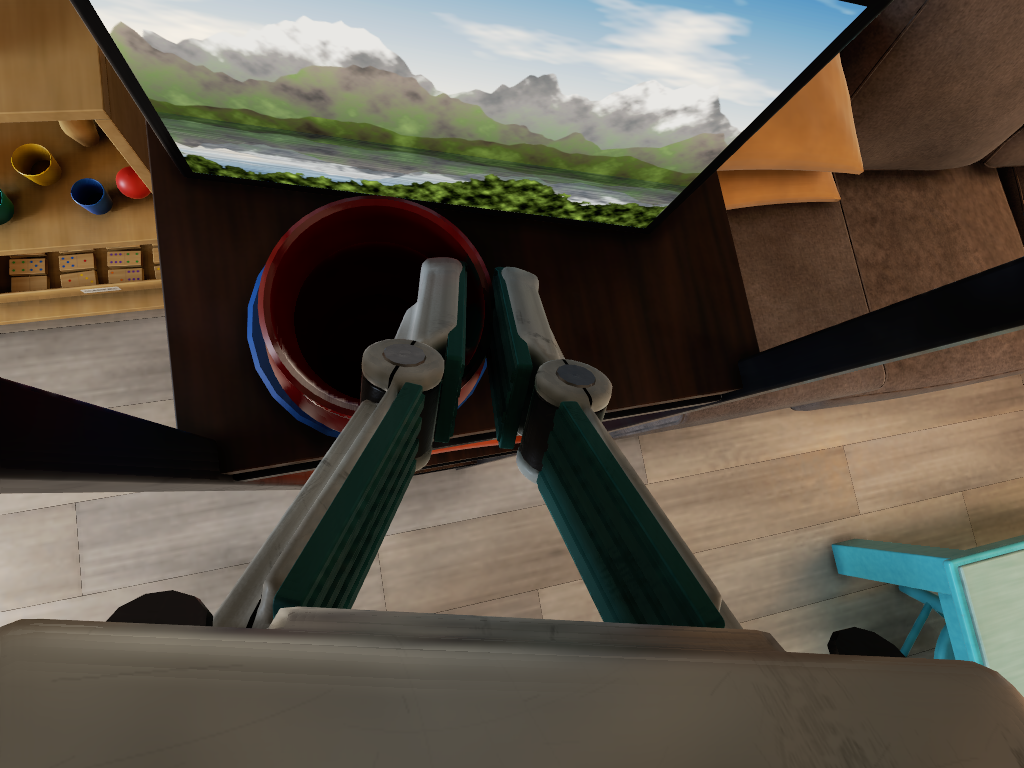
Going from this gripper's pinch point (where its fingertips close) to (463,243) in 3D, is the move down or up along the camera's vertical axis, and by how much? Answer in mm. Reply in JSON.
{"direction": "up", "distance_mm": 23}

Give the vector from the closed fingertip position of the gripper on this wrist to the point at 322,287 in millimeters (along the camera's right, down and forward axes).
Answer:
(-57, -17, 41)

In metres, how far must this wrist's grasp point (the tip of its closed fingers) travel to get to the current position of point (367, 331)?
0.067

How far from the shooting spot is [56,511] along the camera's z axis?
125.7cm

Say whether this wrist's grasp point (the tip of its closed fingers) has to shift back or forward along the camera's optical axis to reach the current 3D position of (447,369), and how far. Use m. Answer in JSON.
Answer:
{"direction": "back", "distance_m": 0.041}

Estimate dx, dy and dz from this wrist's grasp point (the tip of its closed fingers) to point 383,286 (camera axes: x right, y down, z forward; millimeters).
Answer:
(-38, -19, 52)

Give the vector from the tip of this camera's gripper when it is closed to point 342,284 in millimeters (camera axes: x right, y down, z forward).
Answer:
(-51, -19, 45)

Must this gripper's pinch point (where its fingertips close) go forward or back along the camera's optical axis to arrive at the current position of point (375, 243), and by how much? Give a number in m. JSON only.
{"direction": "forward", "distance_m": 0.032}

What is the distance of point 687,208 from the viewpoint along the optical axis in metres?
0.298

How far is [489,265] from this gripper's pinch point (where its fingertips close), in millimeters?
106

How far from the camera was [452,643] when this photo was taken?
5.2cm

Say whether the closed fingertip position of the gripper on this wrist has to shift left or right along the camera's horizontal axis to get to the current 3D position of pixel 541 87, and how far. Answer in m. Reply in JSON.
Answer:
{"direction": "right", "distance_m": 0.019}

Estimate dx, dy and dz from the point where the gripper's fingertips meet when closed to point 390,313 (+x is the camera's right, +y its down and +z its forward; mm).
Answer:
(-36, -9, 54)

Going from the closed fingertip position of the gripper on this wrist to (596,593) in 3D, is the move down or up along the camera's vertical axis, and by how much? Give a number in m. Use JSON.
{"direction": "down", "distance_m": 0.055}

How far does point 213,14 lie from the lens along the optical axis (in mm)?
160

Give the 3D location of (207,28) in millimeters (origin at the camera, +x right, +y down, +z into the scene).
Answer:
(-84, -98, 165)

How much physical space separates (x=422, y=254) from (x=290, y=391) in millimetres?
64

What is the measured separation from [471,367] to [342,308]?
0.079 meters

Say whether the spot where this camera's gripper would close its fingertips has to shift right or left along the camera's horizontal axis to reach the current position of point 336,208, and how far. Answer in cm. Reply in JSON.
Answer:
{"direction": "left", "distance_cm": 3.9}
